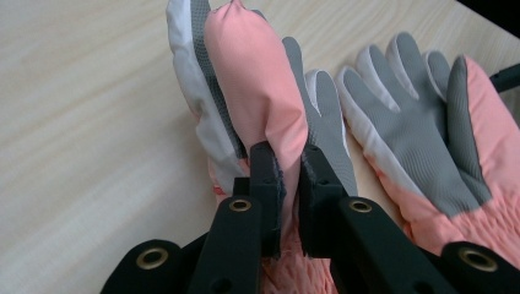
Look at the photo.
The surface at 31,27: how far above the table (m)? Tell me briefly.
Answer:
It's 0.000 meters up.
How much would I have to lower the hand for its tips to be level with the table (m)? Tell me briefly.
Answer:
The tips are 0.061 meters up.
